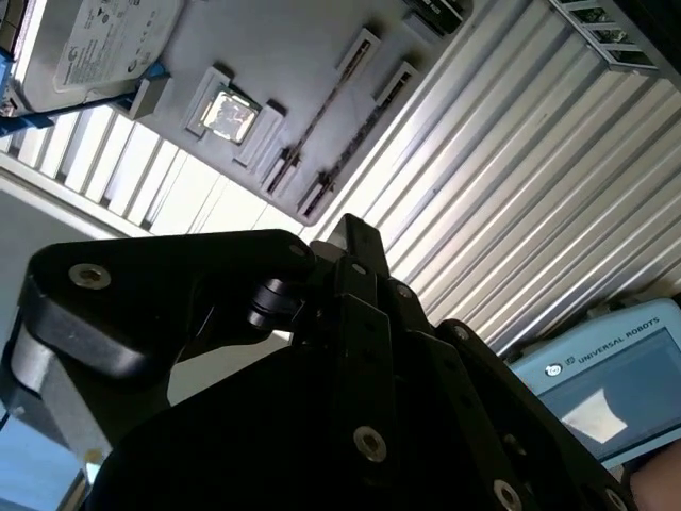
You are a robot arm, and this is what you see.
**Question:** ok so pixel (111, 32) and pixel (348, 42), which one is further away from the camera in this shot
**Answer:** pixel (348, 42)

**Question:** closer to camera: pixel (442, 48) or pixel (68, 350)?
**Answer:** pixel (68, 350)

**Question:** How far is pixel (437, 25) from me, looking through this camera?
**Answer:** 24.9 centimeters

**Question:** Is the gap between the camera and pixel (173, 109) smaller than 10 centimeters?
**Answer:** no

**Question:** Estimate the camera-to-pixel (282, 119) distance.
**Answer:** 33.4 centimeters

